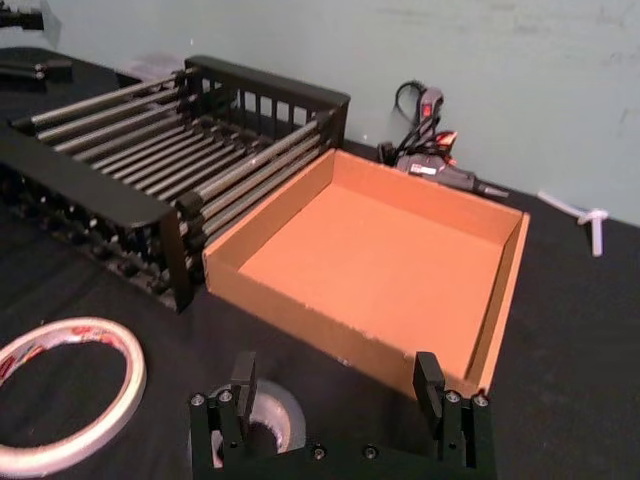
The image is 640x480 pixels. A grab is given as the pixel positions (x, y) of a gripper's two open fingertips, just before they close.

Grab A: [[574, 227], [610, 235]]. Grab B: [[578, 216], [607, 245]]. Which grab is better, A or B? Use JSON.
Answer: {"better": "A", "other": "slips"}

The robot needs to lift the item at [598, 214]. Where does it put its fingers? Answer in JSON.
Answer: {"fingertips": [[563, 227], [622, 232]]}

